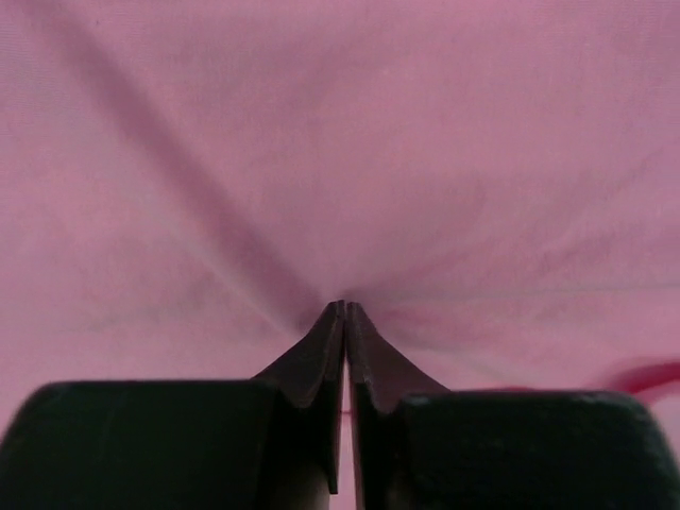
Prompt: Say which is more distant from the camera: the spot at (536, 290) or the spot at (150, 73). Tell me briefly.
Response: Probably the spot at (536, 290).

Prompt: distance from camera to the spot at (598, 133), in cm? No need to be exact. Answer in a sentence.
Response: Its depth is about 13 centimetres.

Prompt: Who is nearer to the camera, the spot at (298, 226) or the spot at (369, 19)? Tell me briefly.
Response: Should be the spot at (369, 19).

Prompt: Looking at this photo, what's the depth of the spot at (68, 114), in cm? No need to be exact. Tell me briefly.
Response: Around 13 centimetres.

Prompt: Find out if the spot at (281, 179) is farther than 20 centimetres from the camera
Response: Nope.

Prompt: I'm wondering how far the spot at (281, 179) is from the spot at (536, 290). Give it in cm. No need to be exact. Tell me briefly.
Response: Estimated: 10 centimetres.

